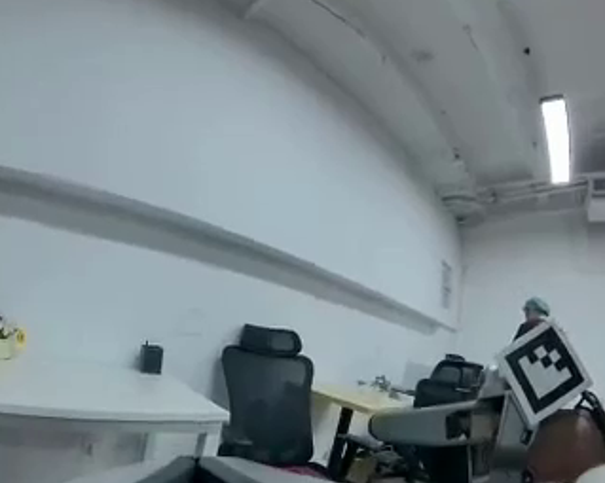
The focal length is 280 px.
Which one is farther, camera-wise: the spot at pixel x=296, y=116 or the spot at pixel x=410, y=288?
The spot at pixel x=410, y=288.

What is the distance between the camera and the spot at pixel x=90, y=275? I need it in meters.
0.95 metres.

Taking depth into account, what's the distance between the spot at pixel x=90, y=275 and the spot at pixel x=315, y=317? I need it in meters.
1.43 metres.

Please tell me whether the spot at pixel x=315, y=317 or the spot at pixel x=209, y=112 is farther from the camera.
The spot at pixel x=315, y=317.

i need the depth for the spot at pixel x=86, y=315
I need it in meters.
0.90 metres.

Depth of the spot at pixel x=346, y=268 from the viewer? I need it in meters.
2.03 metres.

